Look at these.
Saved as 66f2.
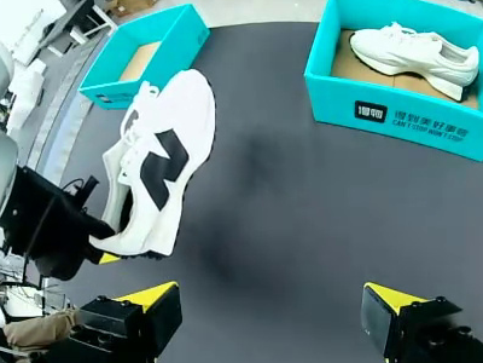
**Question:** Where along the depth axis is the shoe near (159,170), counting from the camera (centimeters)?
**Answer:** The range from the camera to the shoe near (159,170) is 31.9 cm.

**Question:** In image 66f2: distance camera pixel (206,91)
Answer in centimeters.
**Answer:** Seen from the camera, pixel (206,91) lies at a depth of 35.7 cm.

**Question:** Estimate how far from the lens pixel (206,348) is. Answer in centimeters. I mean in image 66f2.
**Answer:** Pixel (206,348) lies at roughly 43.6 cm from the camera.

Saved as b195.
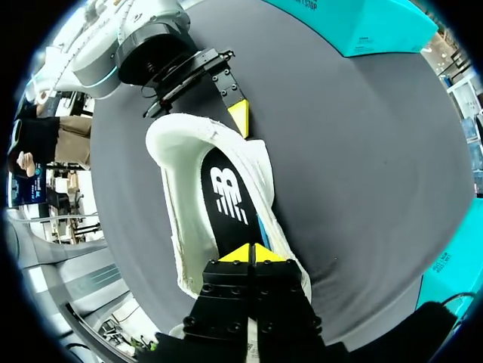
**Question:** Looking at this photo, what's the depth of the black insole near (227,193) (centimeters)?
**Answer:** Seen from the camera, the black insole near (227,193) lies at a depth of 14.7 cm.

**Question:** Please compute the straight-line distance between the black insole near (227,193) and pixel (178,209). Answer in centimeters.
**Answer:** distance from the black insole near (227,193) to pixel (178,209) is roughly 4.9 cm

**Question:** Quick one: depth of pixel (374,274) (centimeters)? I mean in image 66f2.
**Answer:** The distance between the lens and pixel (374,274) is 36.6 cm.

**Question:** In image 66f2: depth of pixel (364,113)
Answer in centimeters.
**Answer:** The image puts pixel (364,113) at a depth of 39.2 cm.

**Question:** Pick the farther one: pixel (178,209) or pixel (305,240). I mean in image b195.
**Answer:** As for pixel (178,209) and pixel (305,240), the farther away is pixel (305,240).

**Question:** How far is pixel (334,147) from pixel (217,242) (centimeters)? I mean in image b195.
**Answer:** The distance separating pixel (334,147) and pixel (217,242) is roughly 16.5 cm.

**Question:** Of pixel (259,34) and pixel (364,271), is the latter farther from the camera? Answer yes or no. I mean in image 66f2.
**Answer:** no

